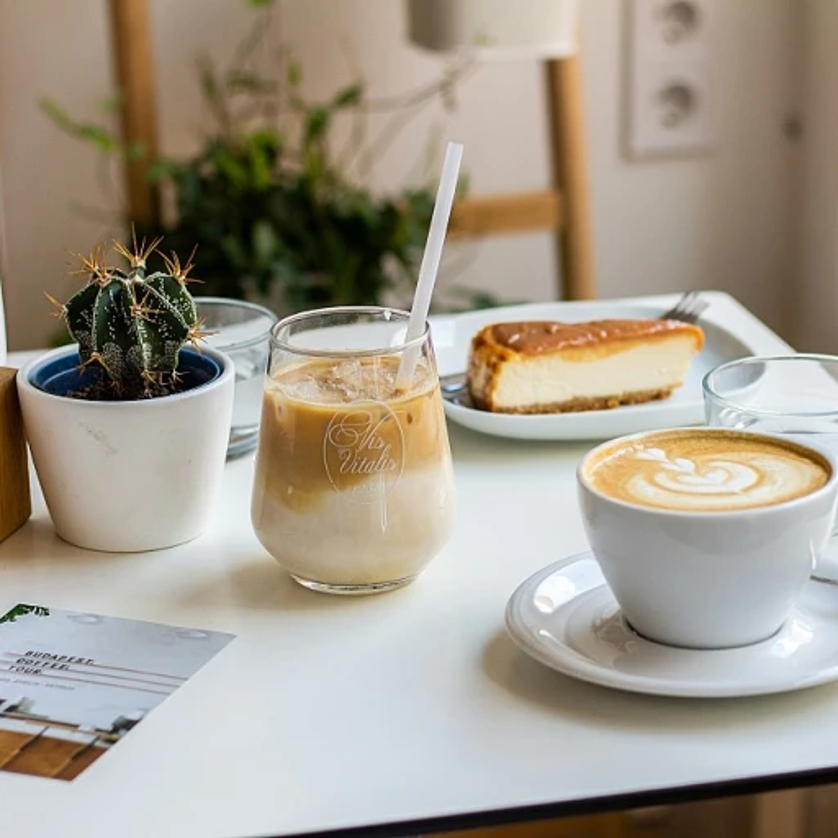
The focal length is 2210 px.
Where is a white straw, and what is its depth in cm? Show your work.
Position in the image: (429, 261)
Edge pixels: (403, 388), (455, 143)
Size in pixels = sqrt((455 - 403)^2 + (388 - 143)^2) = 250 px
Actual size ≈ 10.1 cm
Depth = focal length * actual size / size in pixels = 2210 * 10.1 / 250 = 89.3 cm
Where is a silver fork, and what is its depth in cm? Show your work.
Position in the image: (678, 311)
Edge pixels: (442, 393), (707, 301)
Size in pixels = sqrt((707 - 442)^2 + (393 - 301)^2) = 281 px
Actual size ≈ 14.9 cm
Depth = focal length * actual size / size in pixels = 2210 * 14.9 / 281 = 117.2 cm
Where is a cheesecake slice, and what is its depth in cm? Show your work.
Position in the image: (578, 364)
Edge pixels: (468, 373), (699, 351)
Size in pixels = sqrt((699 - 468)^2 + (373 - 351)^2) = 232 px
Actual size ≈ 11.3 cm
Depth = focal length * actual size / size in pixels = 2210 * 11.3 / 232 = 107.6 cm
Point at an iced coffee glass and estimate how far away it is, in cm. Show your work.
Position in the image: (352, 454)
Edge pixels: (346, 310), (359, 591)
Size in pixels = sqrt((359 - 346)^2 + (591 - 310)^2) = 281 px
Actual size ≈ 11.3 cm
Depth = focal length * actual size / size in pixels = 2210 * 11.3 / 281 = 88.9 cm
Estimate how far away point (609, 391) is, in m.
1.078
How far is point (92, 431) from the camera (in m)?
0.924
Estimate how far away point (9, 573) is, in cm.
93.4
